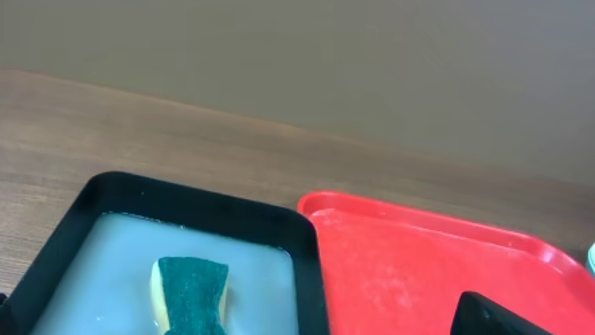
Ignoring left-right and up-down, how far ahead of the fingers along the gripper's pointing direction is the red tray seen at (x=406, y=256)? Answer: 26.0cm
Test item: indicate whether the red tray is located left or right of the gripper. Answer: right
